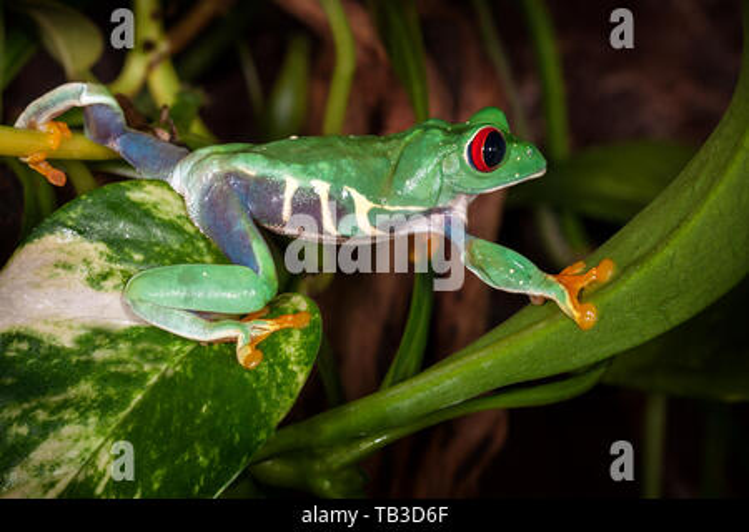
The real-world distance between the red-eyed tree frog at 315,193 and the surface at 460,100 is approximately 0.075 m.
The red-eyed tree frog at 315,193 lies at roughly 0.164 m from the camera.
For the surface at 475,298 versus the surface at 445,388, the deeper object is the surface at 475,298.
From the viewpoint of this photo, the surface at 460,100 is 0.230 m away.
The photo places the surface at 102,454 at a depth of 0.142 m.
